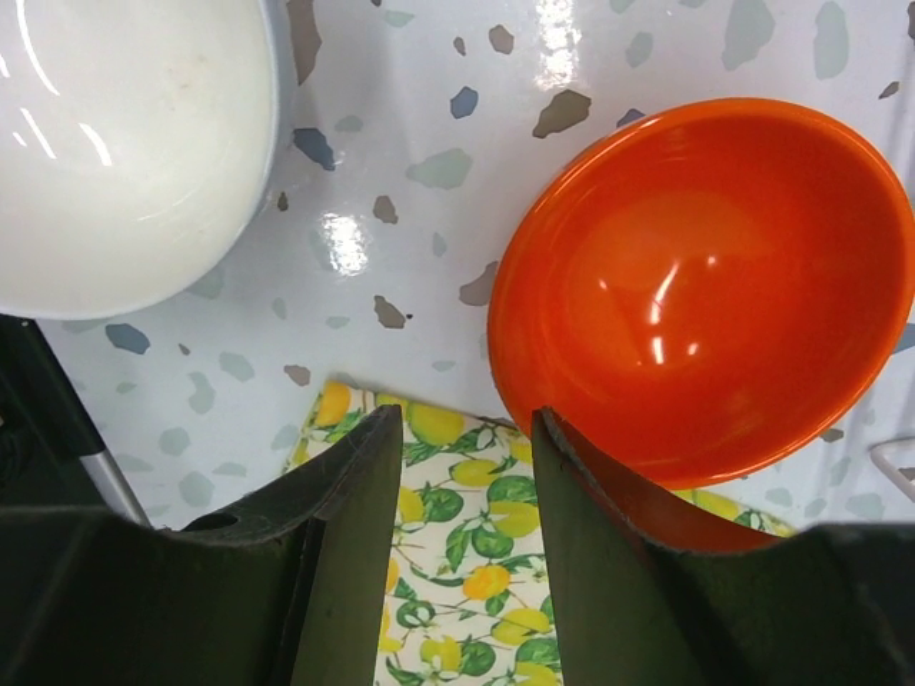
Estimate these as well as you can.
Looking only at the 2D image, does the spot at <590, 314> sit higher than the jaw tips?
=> yes
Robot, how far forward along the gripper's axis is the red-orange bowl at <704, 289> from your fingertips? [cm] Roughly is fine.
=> 6
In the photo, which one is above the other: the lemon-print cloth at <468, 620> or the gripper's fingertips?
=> the gripper's fingertips
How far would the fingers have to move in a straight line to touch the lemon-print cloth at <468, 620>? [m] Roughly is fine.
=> 0.17
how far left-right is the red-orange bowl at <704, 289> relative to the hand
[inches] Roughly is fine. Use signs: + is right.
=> 3
